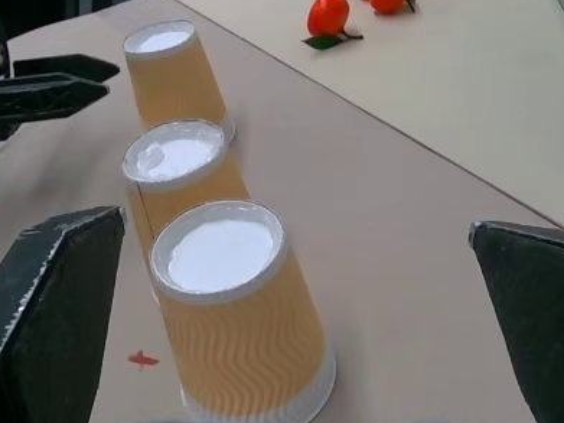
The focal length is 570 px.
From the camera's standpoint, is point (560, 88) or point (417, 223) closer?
point (417, 223)

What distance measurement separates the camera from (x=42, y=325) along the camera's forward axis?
65 millimetres

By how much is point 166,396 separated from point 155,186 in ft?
0.31

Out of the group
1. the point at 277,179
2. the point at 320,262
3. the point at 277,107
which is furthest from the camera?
the point at 277,107

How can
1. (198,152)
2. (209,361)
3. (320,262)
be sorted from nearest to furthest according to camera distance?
(209,361)
(198,152)
(320,262)

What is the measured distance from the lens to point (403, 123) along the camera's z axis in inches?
16.02

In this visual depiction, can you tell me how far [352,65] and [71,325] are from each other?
1.462ft

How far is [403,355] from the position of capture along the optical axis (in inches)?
10.17

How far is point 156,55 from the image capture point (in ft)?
1.21

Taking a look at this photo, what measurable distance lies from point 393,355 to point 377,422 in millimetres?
33

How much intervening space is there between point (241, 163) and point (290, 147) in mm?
36

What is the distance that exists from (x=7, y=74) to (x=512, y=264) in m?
0.37

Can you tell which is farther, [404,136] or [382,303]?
[404,136]

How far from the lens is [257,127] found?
43.4cm

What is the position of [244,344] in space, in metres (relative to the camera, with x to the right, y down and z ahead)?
(-0.013, 0.047, 0.205)

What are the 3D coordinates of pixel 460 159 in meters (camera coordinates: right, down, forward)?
(0.112, -0.033, 0.363)

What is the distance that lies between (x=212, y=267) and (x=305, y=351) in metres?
0.05

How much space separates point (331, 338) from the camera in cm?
27.2

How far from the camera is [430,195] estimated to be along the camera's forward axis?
0.34m

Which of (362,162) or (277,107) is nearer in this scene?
(362,162)

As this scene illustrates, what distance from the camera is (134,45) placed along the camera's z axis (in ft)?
1.25

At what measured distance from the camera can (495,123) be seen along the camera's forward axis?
38.8 centimetres

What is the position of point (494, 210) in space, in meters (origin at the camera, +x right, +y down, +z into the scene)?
(0.118, -0.001, 0.324)
